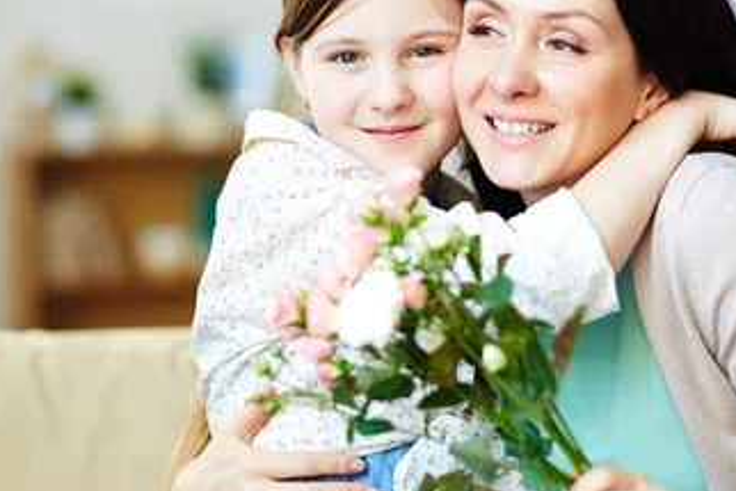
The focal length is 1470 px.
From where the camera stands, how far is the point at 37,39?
608 centimetres

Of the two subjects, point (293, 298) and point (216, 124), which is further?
point (216, 124)

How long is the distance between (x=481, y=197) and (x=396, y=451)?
0.40 metres

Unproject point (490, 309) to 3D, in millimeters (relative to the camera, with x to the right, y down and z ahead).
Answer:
(89, 46, 1061)

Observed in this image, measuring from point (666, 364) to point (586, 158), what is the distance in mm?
236

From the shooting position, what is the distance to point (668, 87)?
1560mm

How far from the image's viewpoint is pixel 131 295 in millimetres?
5930

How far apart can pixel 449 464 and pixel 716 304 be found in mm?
318

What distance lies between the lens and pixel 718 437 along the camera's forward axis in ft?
4.68

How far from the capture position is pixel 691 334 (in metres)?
1.42

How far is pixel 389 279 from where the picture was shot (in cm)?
102

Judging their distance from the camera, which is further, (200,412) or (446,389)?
(200,412)

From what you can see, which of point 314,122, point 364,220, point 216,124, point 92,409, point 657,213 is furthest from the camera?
point 216,124

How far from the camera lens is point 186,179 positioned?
5.94m

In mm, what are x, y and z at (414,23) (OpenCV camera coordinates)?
(52, -244, 1629)

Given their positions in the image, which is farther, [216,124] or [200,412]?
[216,124]

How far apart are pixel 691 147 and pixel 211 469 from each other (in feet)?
1.97

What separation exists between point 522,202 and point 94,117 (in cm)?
418

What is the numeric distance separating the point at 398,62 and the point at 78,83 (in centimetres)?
423

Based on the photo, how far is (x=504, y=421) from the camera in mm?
1100

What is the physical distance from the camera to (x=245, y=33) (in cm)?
601

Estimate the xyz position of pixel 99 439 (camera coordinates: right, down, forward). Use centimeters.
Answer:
(-36, 26, 201)

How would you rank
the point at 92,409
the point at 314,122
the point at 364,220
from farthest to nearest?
the point at 92,409
the point at 314,122
the point at 364,220
